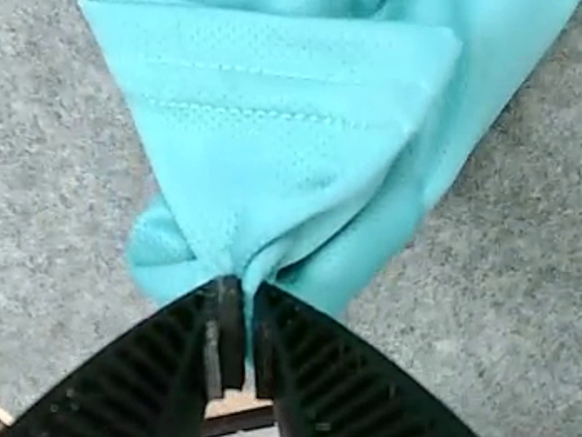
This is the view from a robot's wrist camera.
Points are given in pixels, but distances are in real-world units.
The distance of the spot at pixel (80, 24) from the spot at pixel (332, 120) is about 0.114 m.
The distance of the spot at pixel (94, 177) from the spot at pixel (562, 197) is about 0.143 m.
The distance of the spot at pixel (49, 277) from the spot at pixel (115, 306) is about 0.023 m.
